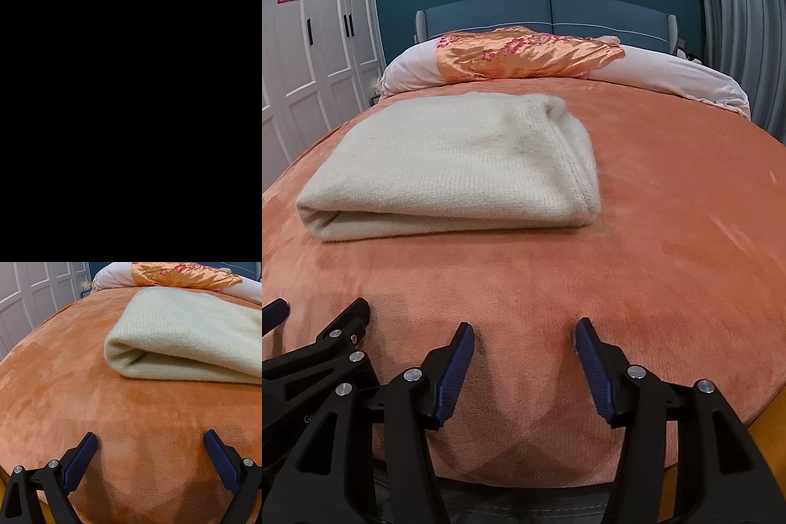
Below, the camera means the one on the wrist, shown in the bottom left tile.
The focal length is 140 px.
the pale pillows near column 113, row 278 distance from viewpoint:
78cm
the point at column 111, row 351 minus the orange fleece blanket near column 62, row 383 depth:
-4cm
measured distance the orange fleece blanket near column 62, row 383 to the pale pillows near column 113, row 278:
102cm
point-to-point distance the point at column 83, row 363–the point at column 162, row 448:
15cm
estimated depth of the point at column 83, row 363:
19cm
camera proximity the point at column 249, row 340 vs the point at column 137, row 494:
The point at column 137, row 494
